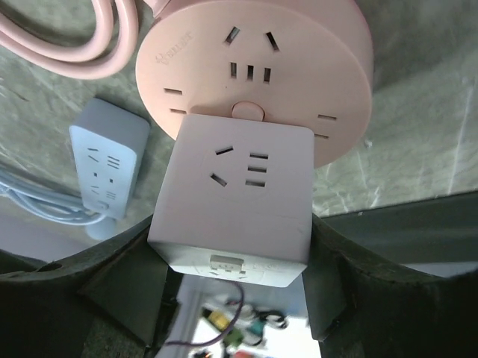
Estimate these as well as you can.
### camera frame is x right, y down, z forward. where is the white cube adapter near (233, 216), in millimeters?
[-4, 15, 110]

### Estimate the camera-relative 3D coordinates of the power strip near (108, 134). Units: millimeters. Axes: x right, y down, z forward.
[-84, -27, 181]

